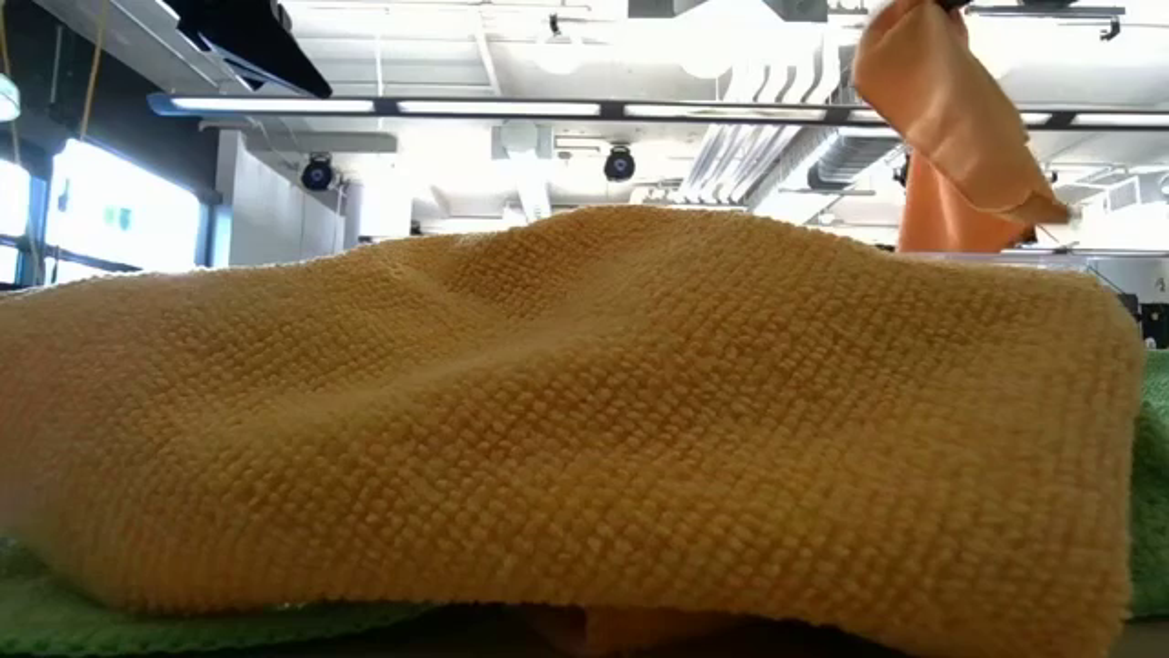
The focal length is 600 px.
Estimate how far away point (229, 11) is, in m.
0.391
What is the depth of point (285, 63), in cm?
41.4
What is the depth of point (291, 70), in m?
0.417
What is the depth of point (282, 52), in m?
0.412
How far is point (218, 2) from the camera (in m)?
0.383
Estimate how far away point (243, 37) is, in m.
0.402
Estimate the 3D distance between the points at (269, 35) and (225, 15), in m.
0.027
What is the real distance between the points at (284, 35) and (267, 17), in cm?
1.4
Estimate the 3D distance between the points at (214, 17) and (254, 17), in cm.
3.0
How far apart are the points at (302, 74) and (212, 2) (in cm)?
6.2
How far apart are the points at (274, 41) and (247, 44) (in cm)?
1.8
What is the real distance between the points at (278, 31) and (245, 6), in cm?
2.3
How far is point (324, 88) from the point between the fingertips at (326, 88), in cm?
0.4
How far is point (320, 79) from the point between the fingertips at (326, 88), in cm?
0.7
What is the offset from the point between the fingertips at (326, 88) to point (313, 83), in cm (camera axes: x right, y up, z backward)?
-0.6, 0.1, 0.7
